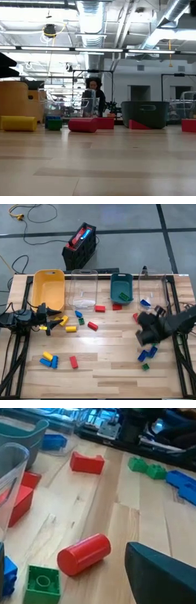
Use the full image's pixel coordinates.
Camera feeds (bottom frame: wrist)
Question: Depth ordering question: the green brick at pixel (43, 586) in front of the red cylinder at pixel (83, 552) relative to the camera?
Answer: Yes.

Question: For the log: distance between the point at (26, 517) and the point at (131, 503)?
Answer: 19.9 cm.

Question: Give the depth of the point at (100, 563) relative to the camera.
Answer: 31.7 cm.

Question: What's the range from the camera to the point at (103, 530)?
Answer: 37.9 cm.

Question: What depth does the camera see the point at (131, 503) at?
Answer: 47.7 cm.

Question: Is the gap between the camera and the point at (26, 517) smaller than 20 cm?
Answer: No.

